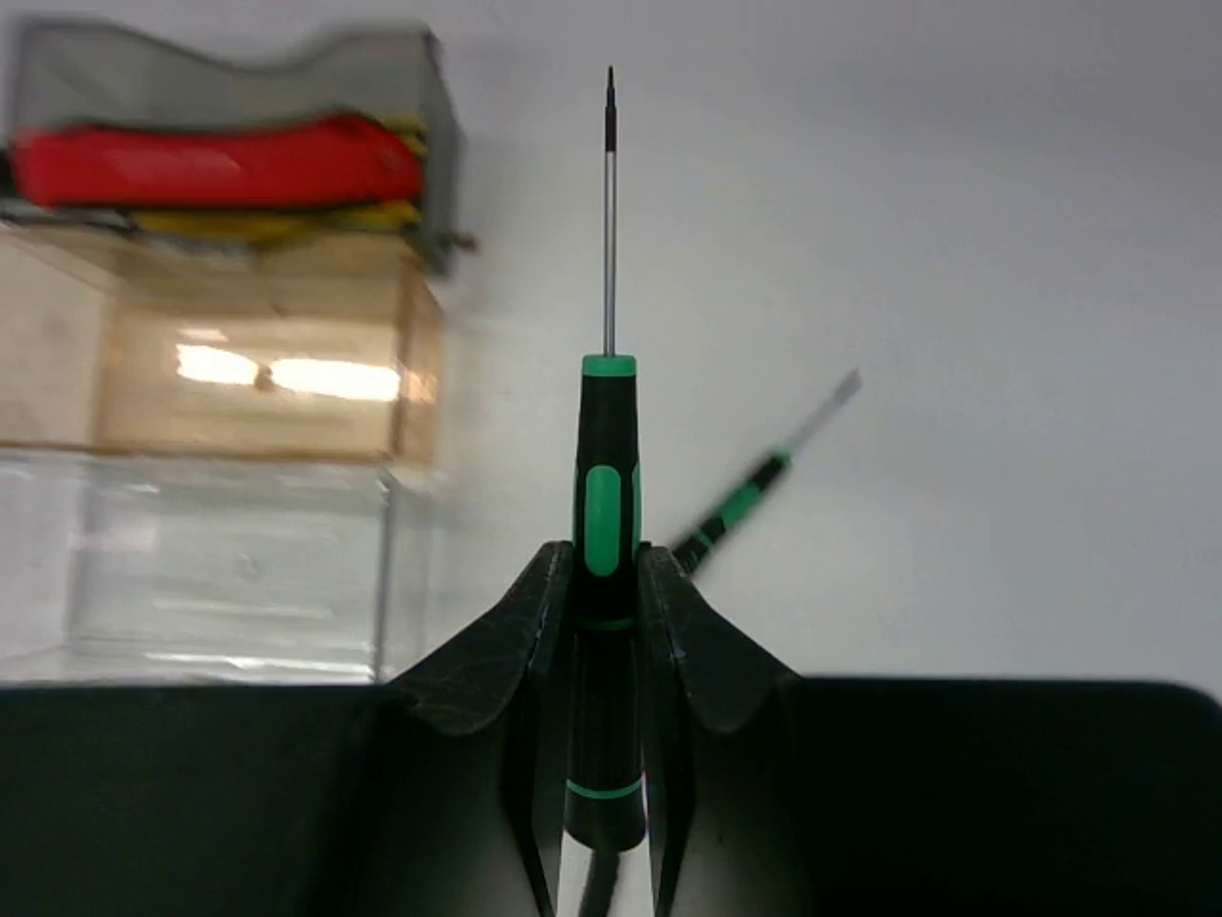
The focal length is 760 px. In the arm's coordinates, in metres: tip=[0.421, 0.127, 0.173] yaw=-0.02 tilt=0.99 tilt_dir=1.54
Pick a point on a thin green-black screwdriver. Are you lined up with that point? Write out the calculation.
Thin green-black screwdriver: at (608, 459)
Spot straight below the gripper: (604, 560)
Gap right in the image: about 0.002 m
Gap up in the image: about 0.017 m
Image right, in the arm's axes = (cos(yaw), sin(yaw)) = (cos(-0.02), sin(-0.02)) = (1.000, -0.020)
Image up, in the arm's axes = (-sin(yaw), cos(yaw)) = (0.020, 1.000)
Move = gap right * image right + gap up * image up = 0.002 * (1.000, -0.020) + 0.017 * (0.020, 1.000) = (0.002, 0.017) m
New position = tip + move = (0.421, 0.127) + (0.002, 0.017) = (0.423, 0.144) m
Length of the move = sqrt(0.002^2 + 0.017^2) = 0.017 m
Lined up (within 0.02 m)? 0.017 < 0.02, so yes
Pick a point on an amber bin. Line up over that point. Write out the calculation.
Amber bin: at (249, 306)
Spot straight below the gripper: (604, 560)
Gap right in the image: about -0.159 m
Gap up in the image: about 0.114 m
Image right, in the arm's axes = (cos(yaw), sin(yaw)) = (cos(-0.02), sin(-0.02)) = (1.000, -0.020)
Image up, in the arm's axes = (-sin(yaw), cos(yaw)) = (0.020, 1.000)
Move = gap right * image right + gap up * image up = -0.159 * (1.000, -0.020) + 0.114 * (0.020, 1.000) = (-0.157, 0.117) m
New position = tip + move = (0.421, 0.127) + (-0.157, 0.117) = (0.264, 0.244) m
Length of the move = sqrt((-0.157)^2 + 0.117^2) = 0.196 m
Lined up to begin with (within 0.02 m)? 0.196 >= 0.02, so no
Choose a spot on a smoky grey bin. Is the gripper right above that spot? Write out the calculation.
Smoky grey bin: at (411, 86)
Spot straight below the gripper: (604, 560)
Gap right in the image: about -0.076 m
Gap up in the image: about 0.186 m
Image right, in the arm's axes = (cos(yaw), sin(yaw)) = (cos(-0.02), sin(-0.02)) = (1.000, -0.020)
Image up, in the arm's axes = (-sin(yaw), cos(yaw)) = (0.020, 1.000)
Move = gap right * image right + gap up * image up = -0.076 * (1.000, -0.020) + 0.186 * (0.020, 1.000) = (-0.072, 0.188) m
New position = tip + move = (0.421, 0.127) + (-0.072, 0.188) = (0.349, 0.315) m
Length of the move = sqrt((-0.072)^2 + 0.188^2) = 0.201 m
Lined up (within 0.02 m)? 0.201 >= 0.02, so no
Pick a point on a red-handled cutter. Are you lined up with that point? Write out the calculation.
Red-handled cutter: at (210, 163)
Spot straight below the gripper: (604, 560)
Gap right in the image: about -0.151 m
Gap up in the image: about 0.153 m
Image right, in the arm's axes = (cos(yaw), sin(yaw)) = (cos(-0.02), sin(-0.02)) = (1.000, -0.020)
Image up, in the arm's axes = (-sin(yaw), cos(yaw)) = (0.020, 1.000)
Move = gap right * image right + gap up * image up = -0.151 * (1.000, -0.020) + 0.153 * (0.020, 1.000) = (-0.148, 0.156) m
New position = tip + move = (0.421, 0.127) + (-0.148, 0.156) = (0.273, 0.283) m
Length of the move = sqrt((-0.148)^2 + 0.156^2) = 0.215 m
Lined up (within 0.02 m)? 0.215 >= 0.02, so no
